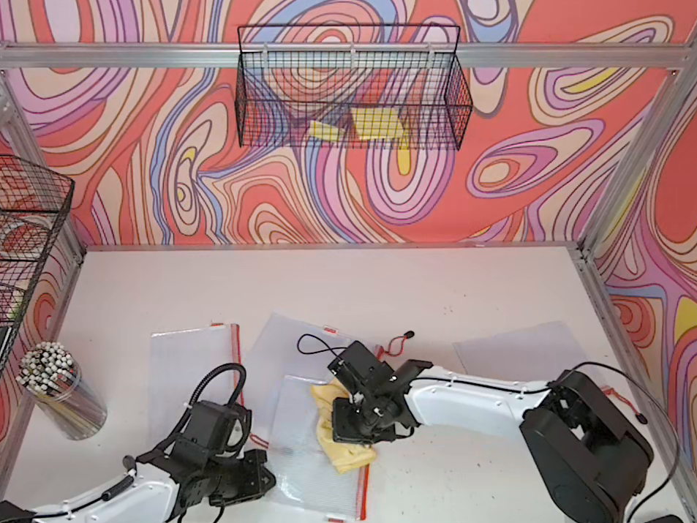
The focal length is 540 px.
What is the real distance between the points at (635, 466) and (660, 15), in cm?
78.1
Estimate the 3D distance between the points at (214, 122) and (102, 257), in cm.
43.8
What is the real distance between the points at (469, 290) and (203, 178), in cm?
61.2
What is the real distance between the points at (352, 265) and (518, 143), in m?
0.437
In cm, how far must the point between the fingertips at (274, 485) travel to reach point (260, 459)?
10.4
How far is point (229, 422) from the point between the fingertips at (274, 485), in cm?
19.7
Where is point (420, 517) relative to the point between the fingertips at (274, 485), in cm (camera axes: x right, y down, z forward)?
23.5, 4.7, -1.3
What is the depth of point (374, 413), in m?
0.712
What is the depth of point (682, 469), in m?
0.945
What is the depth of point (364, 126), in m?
0.927
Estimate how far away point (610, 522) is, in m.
0.487
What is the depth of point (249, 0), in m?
0.871
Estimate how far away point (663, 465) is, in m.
0.917
